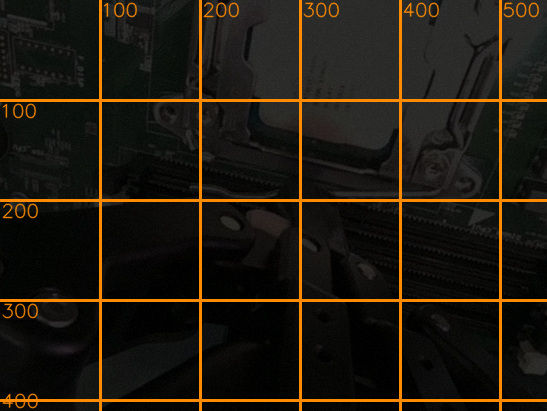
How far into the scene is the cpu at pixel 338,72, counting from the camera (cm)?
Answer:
Approx. 14.5cm.
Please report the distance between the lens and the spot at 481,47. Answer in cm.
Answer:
Approx. 14.1cm.
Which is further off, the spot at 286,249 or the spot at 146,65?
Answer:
The spot at 146,65.
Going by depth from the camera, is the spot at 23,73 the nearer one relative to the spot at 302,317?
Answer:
No.
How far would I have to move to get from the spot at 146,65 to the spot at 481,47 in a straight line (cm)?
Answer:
Approx. 9.5cm.
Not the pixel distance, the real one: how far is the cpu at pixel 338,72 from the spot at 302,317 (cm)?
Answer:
Approx. 8.1cm.
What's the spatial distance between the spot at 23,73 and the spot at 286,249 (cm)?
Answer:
Approx. 11.2cm.
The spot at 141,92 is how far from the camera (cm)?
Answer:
Approx. 16.4cm.
